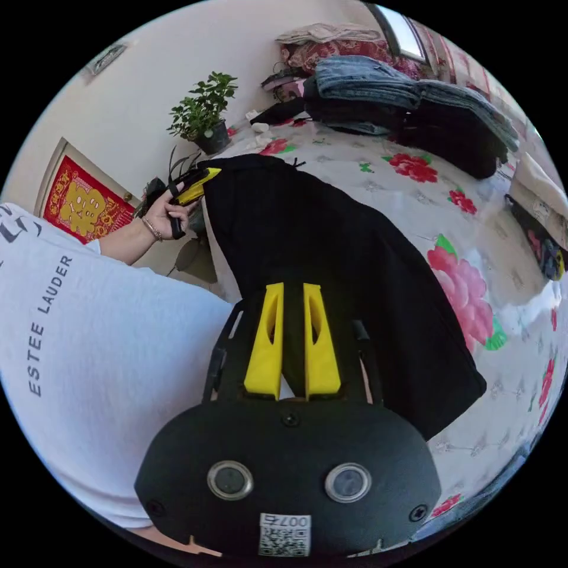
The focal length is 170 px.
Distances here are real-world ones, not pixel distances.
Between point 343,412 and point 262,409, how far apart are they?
0.089 ft

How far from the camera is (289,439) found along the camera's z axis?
0.125 feet

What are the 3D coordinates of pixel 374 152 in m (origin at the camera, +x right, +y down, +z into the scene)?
(0.252, -0.381, 0.322)

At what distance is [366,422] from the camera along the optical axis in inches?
1.57

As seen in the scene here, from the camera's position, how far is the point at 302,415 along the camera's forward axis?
0.045 meters

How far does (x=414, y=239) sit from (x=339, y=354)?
268mm

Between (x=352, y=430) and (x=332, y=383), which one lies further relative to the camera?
(x=332, y=383)

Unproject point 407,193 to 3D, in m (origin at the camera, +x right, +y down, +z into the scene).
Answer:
(0.254, -0.198, 0.250)

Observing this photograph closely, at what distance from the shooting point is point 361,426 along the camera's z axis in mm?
39

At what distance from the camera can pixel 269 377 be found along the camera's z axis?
6.3 cm

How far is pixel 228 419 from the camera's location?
1.71 inches

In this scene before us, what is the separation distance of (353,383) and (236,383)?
0.048m

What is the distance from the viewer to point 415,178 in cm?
25.4

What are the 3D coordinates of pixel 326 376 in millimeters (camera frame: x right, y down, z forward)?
(18, 36, 62)

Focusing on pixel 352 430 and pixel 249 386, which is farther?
pixel 249 386

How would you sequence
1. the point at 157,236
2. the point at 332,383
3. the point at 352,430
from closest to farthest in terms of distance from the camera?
the point at 352,430
the point at 332,383
the point at 157,236

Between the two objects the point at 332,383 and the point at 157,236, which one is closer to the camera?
the point at 332,383

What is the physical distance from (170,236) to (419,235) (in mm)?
485

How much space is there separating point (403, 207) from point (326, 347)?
326mm

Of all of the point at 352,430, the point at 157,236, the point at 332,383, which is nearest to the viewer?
the point at 352,430

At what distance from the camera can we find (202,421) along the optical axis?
0.042m

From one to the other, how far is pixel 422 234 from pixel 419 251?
38 millimetres

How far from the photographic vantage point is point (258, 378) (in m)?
0.062
